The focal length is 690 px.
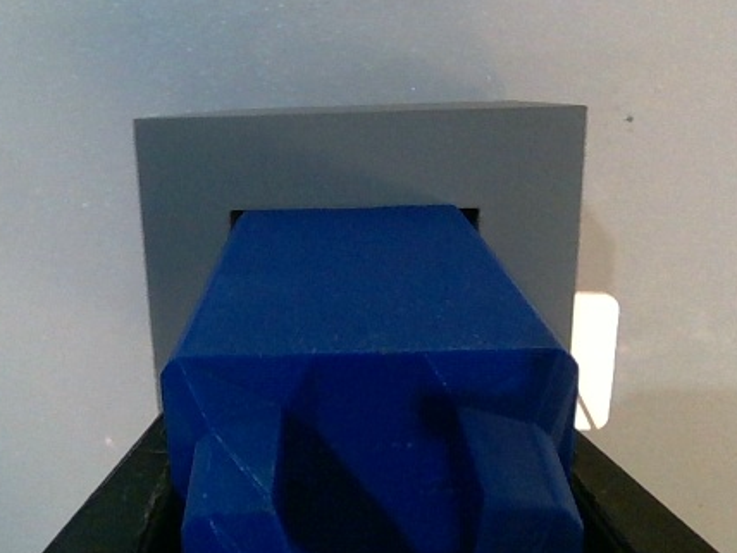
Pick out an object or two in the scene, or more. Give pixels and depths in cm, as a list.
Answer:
- matte gray plastic cube (355, 155): 12.9 cm
- small dark blue plastic block (374, 412): 7.3 cm

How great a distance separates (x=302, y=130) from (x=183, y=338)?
0.063 meters

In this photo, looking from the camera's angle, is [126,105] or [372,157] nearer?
[372,157]

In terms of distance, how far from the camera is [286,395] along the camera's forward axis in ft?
0.238

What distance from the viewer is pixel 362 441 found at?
73mm

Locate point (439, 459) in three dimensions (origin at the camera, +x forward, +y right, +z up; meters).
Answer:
(0.074, 0.007, -0.019)

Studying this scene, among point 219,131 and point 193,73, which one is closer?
point 219,131

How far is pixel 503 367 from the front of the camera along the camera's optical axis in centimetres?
7.3

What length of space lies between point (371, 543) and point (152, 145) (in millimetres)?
87

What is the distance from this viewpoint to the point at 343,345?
7.4 centimetres

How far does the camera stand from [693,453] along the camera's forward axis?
0.227 m

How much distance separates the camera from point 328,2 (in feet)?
0.652

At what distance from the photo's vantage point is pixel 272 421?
7.1cm

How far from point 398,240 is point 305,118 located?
3.2 cm

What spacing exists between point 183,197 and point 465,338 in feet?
0.249

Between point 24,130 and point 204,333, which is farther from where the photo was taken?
point 24,130

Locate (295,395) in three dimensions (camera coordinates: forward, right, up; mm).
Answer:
(73, -8, -13)

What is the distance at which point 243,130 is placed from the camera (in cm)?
12.8
